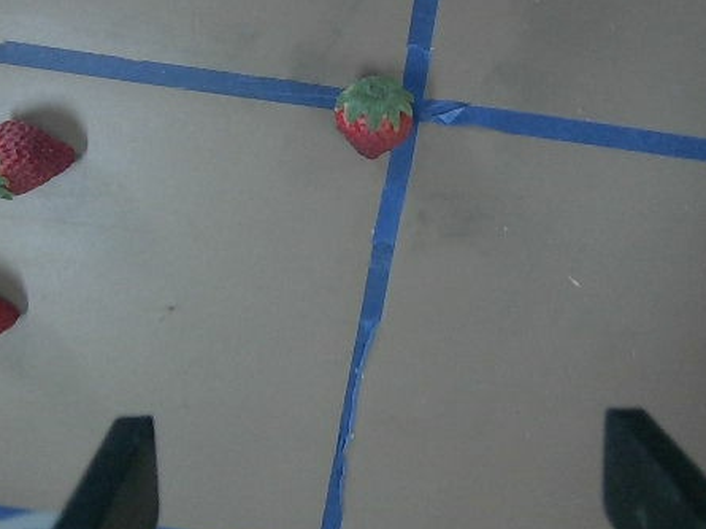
The distance from the gripper fingertips to the strawberry near (x=375, y=105) is what? Tell me briefly. Answer: Roughly 0.149 m.
